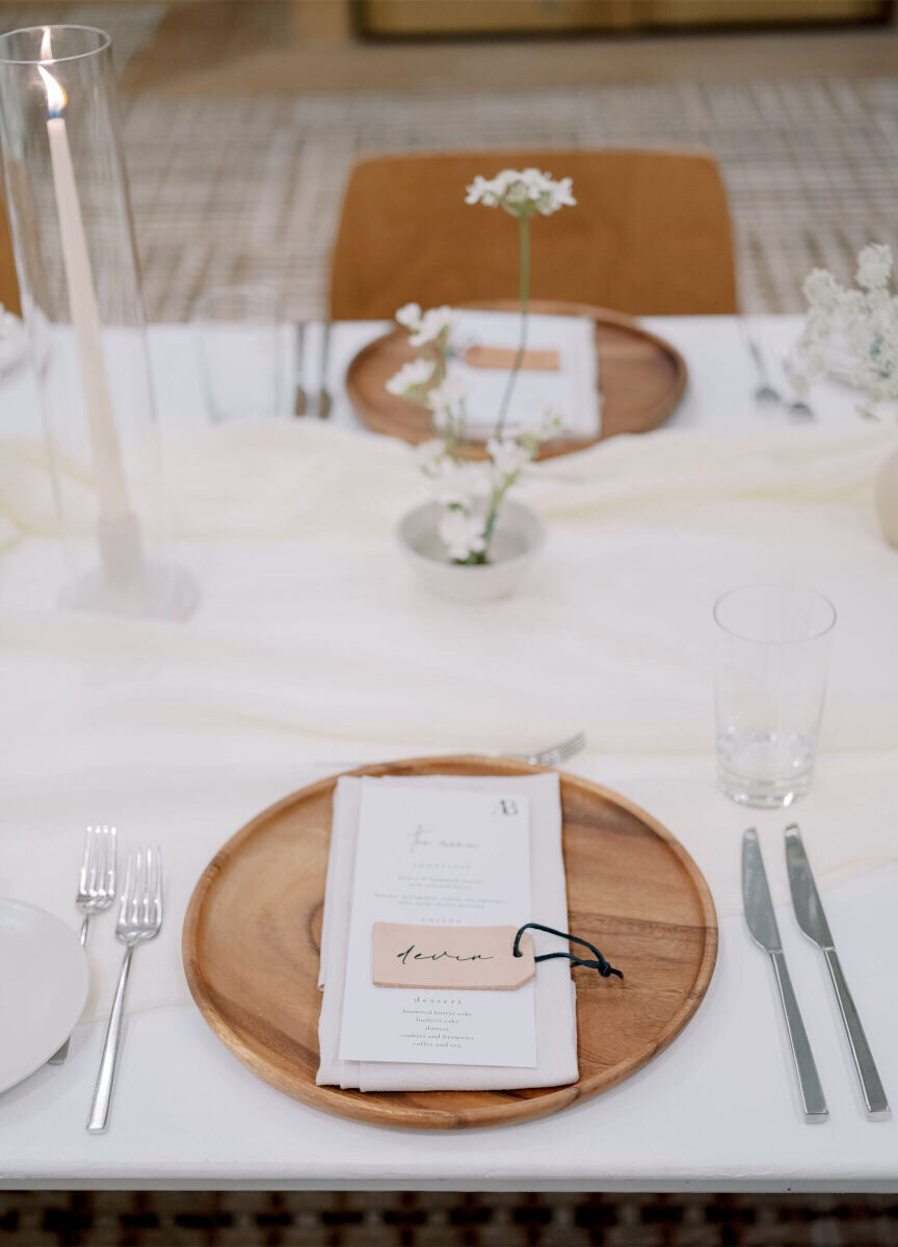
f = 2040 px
Say the depth of the wooden charger plate near column 601, row 905.
[A] 0.60 metres
[B] 1.29 metres
=> [B]
Find the real distance, not the image one, between the white floral arrangement near column 450, row 389 and the silver butter knife near column 782, row 977.
[A] 0.52 metres
[B] 0.24 metres
=> [A]
Need to know the nearer one: the white floral arrangement near column 450, row 389 or the silver butter knife near column 782, row 977.
[A] the white floral arrangement
[B] the silver butter knife
=> [B]
How far does the camera sit from the white taper candle near column 83, row 320?
[A] 0.84 metres
[B] 4.53 metres
[C] 2.58 metres
[D] 1.47 metres
=> [D]
